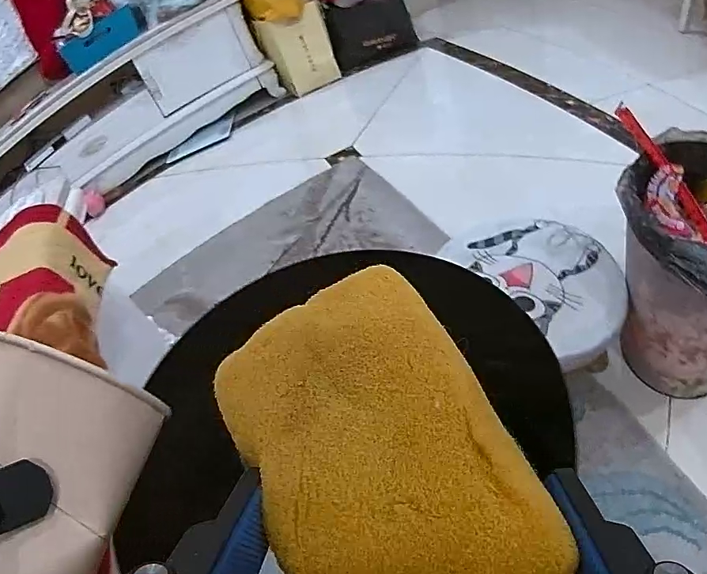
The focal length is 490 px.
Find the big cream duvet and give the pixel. I don't see a big cream duvet.
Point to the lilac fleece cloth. This photo doesn't show any lilac fleece cloth.
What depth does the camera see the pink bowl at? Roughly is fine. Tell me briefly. There isn't a pink bowl in this view.
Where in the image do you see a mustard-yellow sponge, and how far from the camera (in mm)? 388,457, 99 millimetres
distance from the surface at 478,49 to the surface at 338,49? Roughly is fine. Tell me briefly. Around 513 millimetres, point to point.
